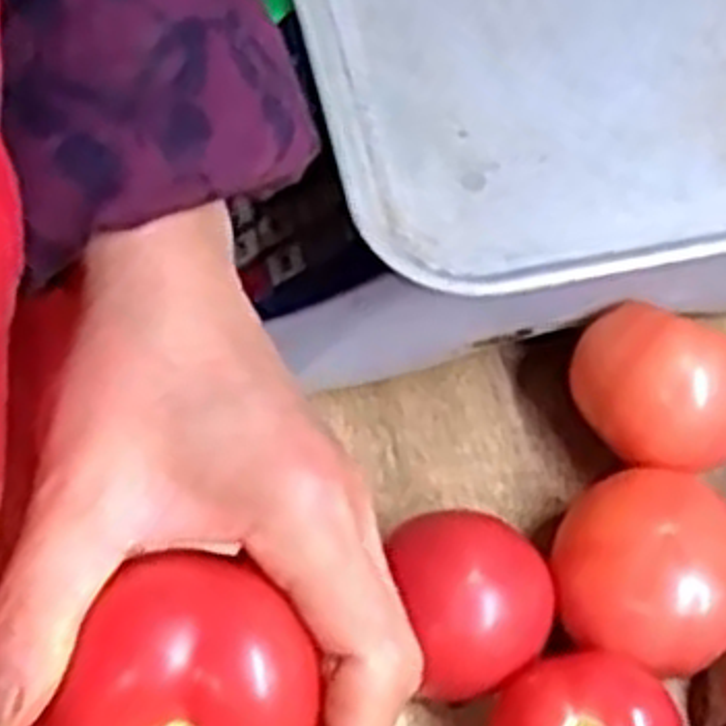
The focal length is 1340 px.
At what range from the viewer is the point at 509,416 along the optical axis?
0.538 m

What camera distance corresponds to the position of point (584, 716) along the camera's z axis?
0.433 m

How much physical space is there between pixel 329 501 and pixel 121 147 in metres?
0.099

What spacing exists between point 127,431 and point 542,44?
26.7cm

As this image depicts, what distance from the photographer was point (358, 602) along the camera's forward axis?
11.71 inches

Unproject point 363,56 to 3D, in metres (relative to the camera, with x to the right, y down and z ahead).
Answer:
(0.000, -0.112, 0.492)

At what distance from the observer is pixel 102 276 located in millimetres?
322

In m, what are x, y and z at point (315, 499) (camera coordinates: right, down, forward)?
(-0.011, 0.031, 0.302)

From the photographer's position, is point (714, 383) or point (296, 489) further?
point (714, 383)

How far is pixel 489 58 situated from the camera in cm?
49.6

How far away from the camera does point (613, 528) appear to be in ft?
1.524

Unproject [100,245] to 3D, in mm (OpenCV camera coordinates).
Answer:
(-64, -29, 326)

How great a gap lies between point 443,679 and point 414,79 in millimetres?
215

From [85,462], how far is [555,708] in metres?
0.203

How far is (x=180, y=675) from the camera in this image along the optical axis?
0.293 metres

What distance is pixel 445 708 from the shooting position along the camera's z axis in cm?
48.5

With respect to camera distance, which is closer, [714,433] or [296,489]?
[296,489]

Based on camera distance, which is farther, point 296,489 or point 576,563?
point 576,563

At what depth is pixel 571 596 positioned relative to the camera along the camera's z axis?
468 millimetres

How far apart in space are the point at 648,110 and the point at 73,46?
0.777ft

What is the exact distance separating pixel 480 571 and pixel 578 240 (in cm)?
11.8
